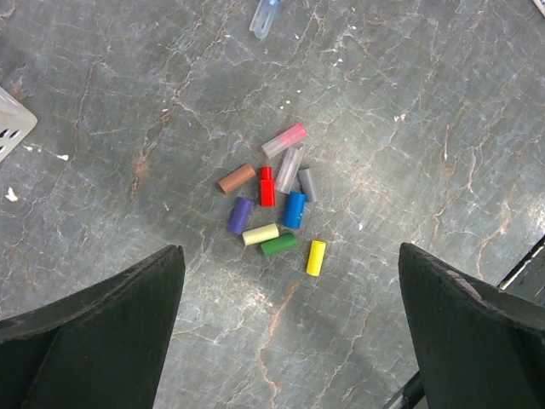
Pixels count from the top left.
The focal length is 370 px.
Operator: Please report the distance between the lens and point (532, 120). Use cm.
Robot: 36.4 cm
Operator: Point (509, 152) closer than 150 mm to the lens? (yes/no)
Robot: no
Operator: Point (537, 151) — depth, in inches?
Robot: 14.5 in
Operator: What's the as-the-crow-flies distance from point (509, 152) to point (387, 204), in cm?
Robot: 14.5 cm
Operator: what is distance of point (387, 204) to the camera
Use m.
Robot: 0.346 m
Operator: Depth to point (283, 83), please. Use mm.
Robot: 317 mm
